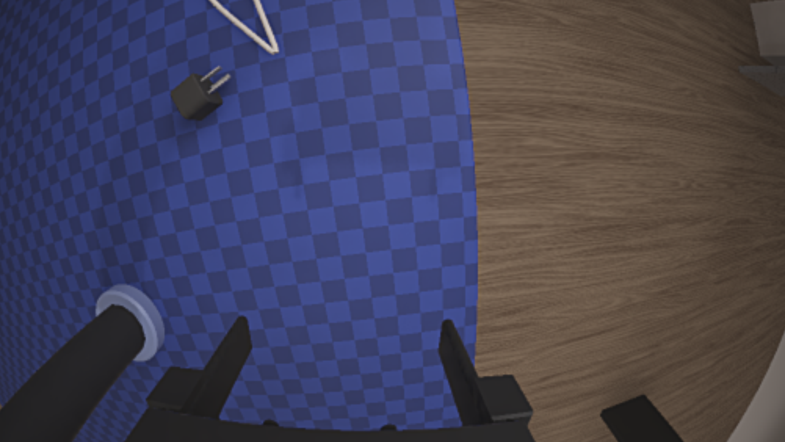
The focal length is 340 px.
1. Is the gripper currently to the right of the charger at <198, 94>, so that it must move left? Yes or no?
yes
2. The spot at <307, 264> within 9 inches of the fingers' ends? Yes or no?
yes
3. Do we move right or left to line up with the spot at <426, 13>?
right
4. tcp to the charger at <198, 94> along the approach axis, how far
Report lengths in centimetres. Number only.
9.0
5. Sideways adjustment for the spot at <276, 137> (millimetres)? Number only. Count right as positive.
-60
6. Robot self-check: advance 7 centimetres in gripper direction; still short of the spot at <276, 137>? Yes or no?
yes
